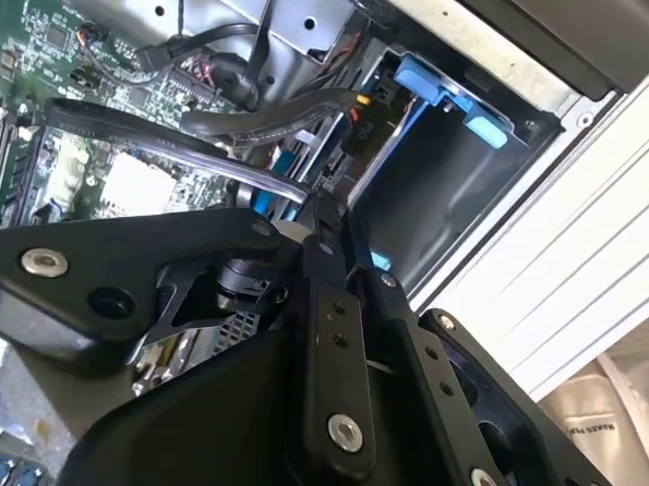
Please tell me whether the spot at pixel x=515, y=75 or the spot at pixel x=168, y=19 is farther from the camera.
Answer:
the spot at pixel x=168, y=19
Give me the direct distance from the spot at pixel x=168, y=19 to the spot at pixel x=365, y=386.
Answer:
about 287 mm
Estimate how far from the lens the spot at pixel x=507, y=439 is.
Answer:
about 92 mm
Let me know the depth of the spot at pixel x=406, y=71.
Answer:
about 149 mm
i need the depth for the spot at pixel x=295, y=395
Answer:
about 71 mm
What's the distance to the spot at pixel x=365, y=386 from the camera position?
Answer:
about 75 mm
What's the depth of the spot at pixel x=273, y=58 in this frame?
Answer:
about 287 mm
Now find how far the spot at pixel x=515, y=75 is from the spot at pixel x=295, y=395.
Answer:
about 125 mm
